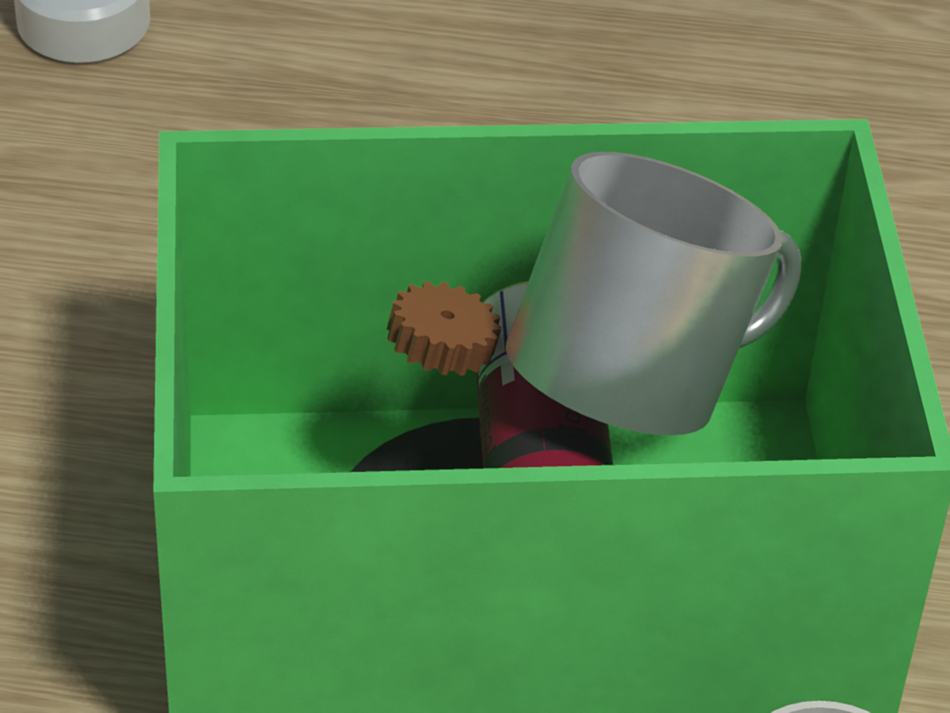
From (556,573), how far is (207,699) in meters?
0.15

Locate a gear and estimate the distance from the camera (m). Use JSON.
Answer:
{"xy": [443, 328], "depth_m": 1.115}

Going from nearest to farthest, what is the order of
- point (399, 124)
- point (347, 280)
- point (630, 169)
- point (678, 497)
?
point (678, 497) < point (630, 169) < point (347, 280) < point (399, 124)

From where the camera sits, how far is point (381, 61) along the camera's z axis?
1441 millimetres

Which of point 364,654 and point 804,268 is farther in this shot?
point 804,268

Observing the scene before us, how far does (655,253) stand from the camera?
1034 mm

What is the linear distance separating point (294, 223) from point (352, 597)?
0.20 meters

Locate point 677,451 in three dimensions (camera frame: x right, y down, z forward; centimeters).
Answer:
(9.3, 4.4, 125.1)

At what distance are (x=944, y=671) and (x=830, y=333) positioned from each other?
0.517 feet

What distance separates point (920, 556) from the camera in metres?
1.06

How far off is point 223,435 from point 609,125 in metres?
0.24

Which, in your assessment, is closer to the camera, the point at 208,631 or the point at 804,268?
the point at 208,631

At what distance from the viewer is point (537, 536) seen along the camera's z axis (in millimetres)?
1034

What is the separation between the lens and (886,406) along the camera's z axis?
110.9cm

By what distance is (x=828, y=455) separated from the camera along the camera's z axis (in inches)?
48.27

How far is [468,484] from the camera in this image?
1.01 m

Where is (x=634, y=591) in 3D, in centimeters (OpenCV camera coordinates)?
(6.2, 9.1, 106.2)

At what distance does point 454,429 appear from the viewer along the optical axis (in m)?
1.23
